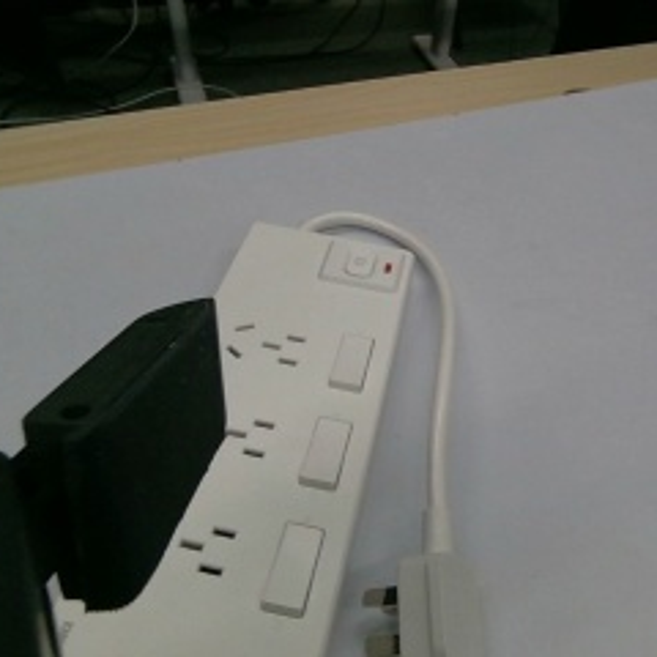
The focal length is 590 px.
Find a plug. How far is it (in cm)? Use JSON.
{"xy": [433, 598], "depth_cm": 18.5}
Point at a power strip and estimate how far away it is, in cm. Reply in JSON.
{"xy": [239, 595], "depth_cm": 19.1}
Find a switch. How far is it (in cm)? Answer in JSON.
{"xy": [297, 554], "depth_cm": 19.9}
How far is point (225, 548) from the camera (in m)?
0.199
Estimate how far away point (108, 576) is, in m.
0.071
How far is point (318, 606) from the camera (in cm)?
19.1
